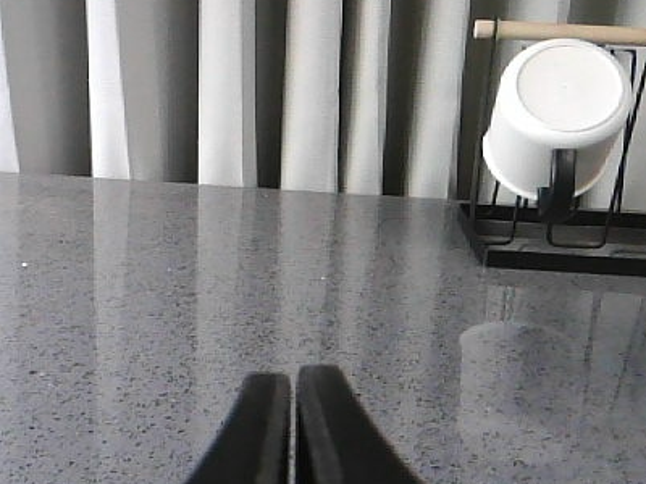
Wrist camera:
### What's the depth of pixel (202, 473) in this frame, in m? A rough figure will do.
about 0.08m

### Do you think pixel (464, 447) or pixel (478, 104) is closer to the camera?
pixel (464, 447)

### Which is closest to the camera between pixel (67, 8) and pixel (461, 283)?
pixel (461, 283)

